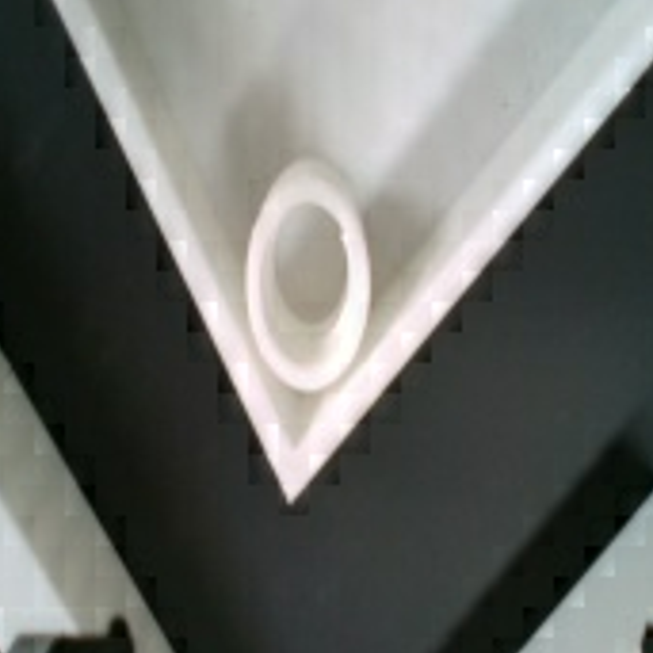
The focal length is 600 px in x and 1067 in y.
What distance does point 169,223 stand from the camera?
0.15 m

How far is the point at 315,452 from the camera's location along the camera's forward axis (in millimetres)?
157

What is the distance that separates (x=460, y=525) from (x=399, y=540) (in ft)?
0.07

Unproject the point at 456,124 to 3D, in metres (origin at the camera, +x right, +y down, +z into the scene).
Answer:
(0.037, -0.033, 0.174)

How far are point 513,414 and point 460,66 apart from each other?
64 millimetres

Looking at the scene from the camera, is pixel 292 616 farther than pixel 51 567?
Yes

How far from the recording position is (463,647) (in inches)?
8.02

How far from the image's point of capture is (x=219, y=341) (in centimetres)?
15.0

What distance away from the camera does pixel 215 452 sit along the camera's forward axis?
19.1 cm

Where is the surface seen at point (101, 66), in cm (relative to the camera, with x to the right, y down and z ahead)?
(-5.3, -3.4, 14.5)

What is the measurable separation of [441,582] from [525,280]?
63 mm

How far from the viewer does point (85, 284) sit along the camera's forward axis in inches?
7.18

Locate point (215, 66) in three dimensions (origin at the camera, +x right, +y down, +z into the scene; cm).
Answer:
(-3.1, -4.1, 17.0)

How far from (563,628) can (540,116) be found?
9.3cm

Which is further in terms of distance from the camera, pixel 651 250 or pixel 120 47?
pixel 651 250

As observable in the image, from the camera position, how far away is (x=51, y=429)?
0.620 feet

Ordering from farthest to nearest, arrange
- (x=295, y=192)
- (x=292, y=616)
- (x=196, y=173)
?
(x=292, y=616), (x=196, y=173), (x=295, y=192)

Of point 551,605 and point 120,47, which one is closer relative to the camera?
point 120,47

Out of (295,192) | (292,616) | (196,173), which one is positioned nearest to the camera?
(295,192)

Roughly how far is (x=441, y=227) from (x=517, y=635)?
86 millimetres

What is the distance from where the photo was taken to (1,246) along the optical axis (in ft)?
0.59

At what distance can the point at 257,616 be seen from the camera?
20.0 centimetres

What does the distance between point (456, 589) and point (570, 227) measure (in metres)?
0.08
